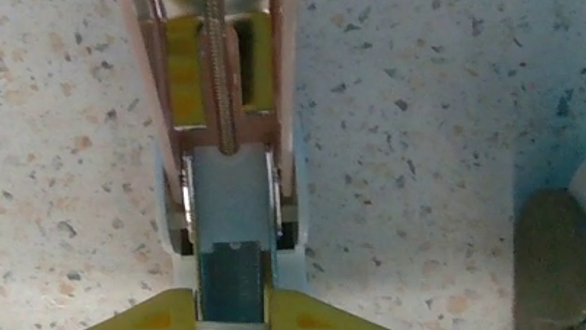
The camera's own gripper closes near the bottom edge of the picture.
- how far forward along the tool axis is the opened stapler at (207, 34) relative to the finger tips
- Roughly 0.009 m ahead of the tips.
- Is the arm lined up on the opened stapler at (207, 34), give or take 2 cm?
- No
